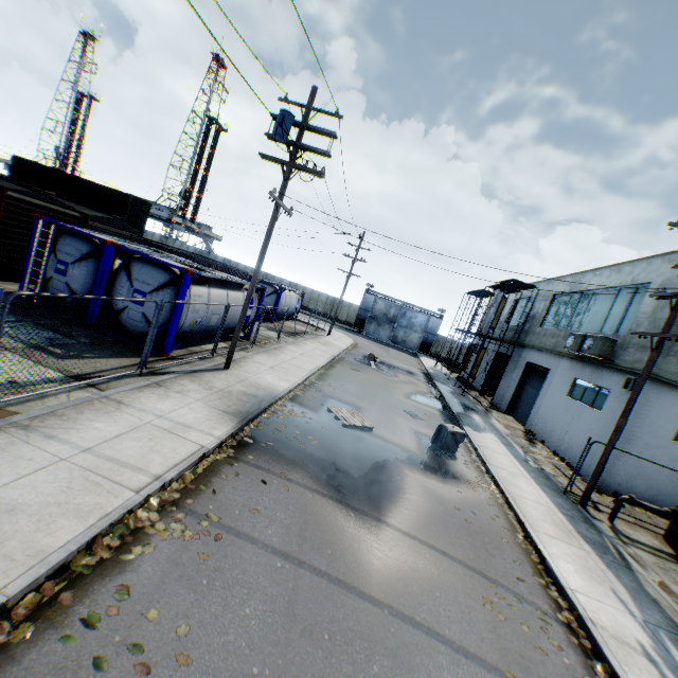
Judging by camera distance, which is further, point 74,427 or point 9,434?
point 74,427

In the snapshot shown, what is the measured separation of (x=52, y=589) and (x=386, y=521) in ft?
17.8

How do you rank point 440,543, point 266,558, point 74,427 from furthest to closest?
1. point 440,543
2. point 74,427
3. point 266,558

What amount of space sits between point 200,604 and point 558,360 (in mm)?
20924

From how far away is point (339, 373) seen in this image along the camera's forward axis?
1895 cm

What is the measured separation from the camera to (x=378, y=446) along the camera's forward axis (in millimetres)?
10797

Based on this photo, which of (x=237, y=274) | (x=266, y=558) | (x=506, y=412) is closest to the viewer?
(x=266, y=558)

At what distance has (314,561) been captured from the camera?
5.38m

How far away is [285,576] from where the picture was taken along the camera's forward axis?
4.93 meters

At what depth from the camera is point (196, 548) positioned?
4.88 m

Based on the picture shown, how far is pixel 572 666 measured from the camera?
5.14 metres

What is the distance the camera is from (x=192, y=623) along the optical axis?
3895 mm

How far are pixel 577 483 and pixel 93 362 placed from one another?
17599 mm

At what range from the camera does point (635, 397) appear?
10875 mm

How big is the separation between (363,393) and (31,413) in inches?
491

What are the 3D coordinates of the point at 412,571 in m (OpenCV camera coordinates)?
(1.29, 4.06, 5.93)

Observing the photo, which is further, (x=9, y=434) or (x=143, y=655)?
(x=9, y=434)

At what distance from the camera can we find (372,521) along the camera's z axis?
22.6 ft

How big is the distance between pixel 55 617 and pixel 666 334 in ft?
49.1

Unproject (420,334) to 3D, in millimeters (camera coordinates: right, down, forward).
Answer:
(11468, -675, 47969)

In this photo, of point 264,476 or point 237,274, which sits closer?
point 264,476

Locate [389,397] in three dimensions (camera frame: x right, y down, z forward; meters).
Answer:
(2.60, 3.03, 17.48)

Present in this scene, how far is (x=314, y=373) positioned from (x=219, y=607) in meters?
12.4
